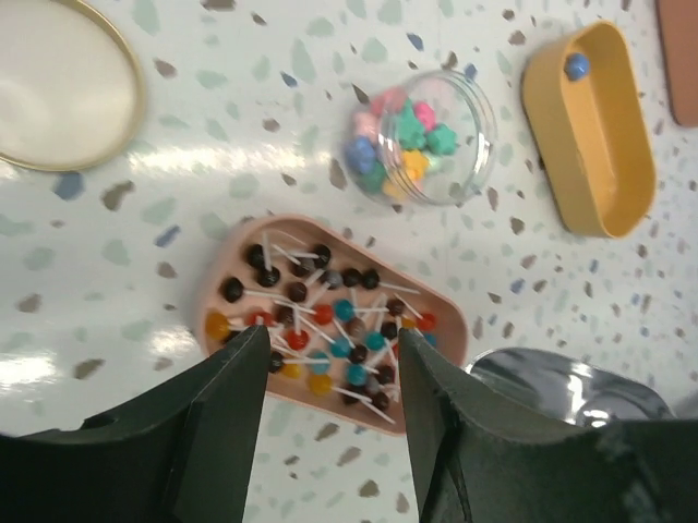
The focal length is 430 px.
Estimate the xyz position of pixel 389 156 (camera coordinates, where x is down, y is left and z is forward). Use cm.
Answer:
(-7.2, -2.2, 28.1)

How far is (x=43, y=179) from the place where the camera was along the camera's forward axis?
213 millimetres

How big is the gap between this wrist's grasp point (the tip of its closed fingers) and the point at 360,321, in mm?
151

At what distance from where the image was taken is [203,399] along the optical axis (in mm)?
83

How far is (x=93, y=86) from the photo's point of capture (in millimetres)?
218

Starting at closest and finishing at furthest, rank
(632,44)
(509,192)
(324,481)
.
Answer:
1. (324,481)
2. (509,192)
3. (632,44)

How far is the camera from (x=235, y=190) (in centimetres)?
26.0

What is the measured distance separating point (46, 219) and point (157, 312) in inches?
2.89

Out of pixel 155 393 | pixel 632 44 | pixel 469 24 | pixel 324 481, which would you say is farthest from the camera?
pixel 632 44

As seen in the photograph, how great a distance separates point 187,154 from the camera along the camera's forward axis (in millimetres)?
245

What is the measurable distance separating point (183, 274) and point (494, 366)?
18.2cm

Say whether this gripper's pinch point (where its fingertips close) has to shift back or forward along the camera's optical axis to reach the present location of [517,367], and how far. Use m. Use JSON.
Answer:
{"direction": "forward", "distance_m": 0.067}

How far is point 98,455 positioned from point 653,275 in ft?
2.02

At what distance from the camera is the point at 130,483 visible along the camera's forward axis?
5.5 centimetres

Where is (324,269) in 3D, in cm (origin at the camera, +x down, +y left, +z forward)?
(0.3, 2.1, 28.5)

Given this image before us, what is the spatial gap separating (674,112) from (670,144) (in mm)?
36

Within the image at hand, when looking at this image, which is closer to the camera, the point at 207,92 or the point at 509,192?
the point at 207,92

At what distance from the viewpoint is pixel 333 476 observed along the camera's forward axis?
0.32 meters

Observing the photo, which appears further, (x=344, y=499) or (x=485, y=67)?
(x=485, y=67)

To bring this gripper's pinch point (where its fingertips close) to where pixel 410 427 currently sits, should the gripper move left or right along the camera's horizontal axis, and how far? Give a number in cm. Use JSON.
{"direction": "right", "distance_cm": 2.3}

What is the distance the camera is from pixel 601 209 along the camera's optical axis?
0.44 m

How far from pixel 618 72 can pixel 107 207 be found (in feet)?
1.43

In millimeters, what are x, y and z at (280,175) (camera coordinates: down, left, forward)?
(-57, 48, 274)

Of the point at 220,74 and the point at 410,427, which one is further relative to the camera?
the point at 220,74

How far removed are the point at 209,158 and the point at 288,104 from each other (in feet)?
0.20

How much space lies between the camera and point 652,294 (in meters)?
0.52

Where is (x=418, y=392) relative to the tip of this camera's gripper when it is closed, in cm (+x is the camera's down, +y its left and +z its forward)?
(0.7, -2.3, -4.4)
